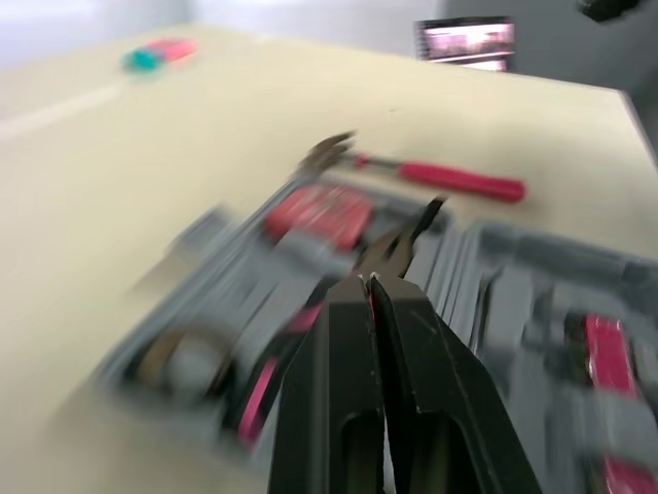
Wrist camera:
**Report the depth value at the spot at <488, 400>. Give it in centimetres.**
approximately 6.0 centimetres

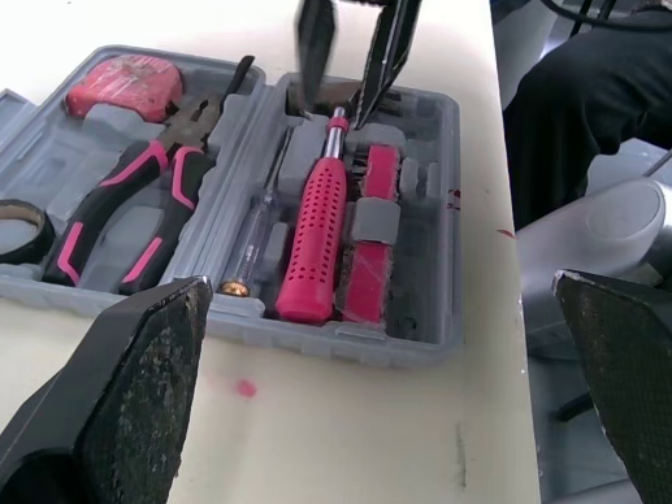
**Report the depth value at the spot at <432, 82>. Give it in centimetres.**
approximately 36.8 centimetres

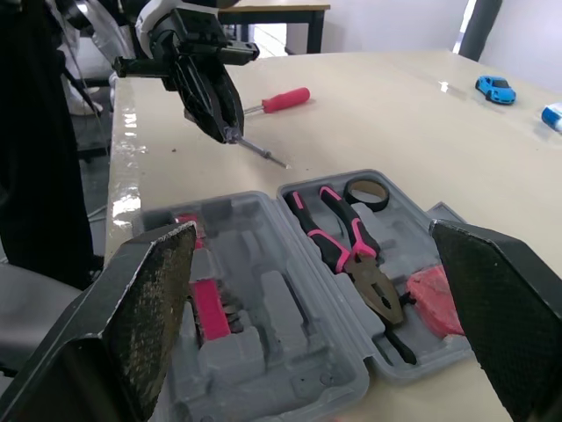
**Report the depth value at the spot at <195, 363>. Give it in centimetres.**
approximately 20.6 centimetres

